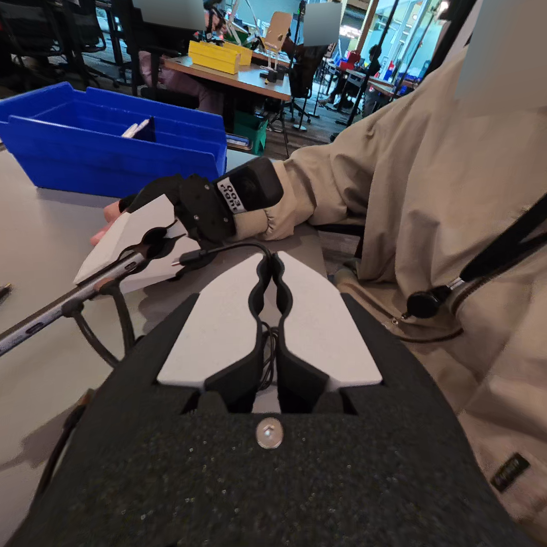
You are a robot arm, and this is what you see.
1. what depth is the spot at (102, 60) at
About 378.2 centimetres from the camera.
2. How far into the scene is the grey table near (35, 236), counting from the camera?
Its depth is about 29.1 centimetres.
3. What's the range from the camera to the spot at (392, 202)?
Roughly 32.9 centimetres from the viewpoint.
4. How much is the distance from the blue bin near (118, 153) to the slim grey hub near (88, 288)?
I get 26.1 centimetres.
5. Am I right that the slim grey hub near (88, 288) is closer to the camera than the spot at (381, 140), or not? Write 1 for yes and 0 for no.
1
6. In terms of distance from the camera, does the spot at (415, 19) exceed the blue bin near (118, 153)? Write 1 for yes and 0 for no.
1
